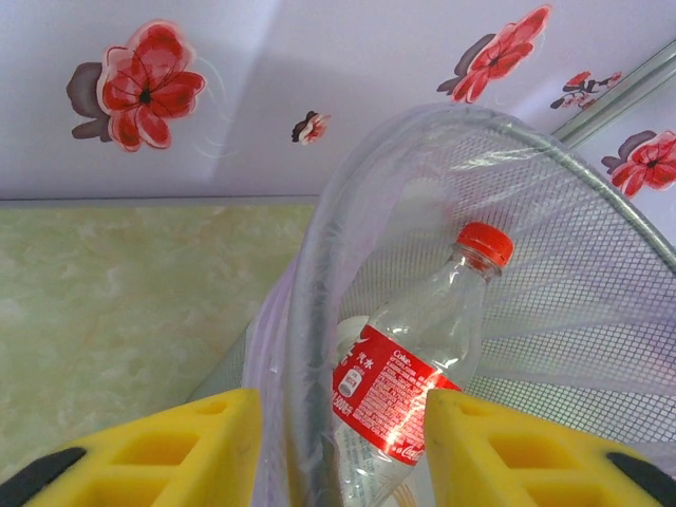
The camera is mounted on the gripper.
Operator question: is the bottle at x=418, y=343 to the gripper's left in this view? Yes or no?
no
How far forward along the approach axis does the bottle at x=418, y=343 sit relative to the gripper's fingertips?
0.099 metres
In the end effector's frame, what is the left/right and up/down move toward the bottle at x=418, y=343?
right by 0.039 metres; down by 0.075 metres
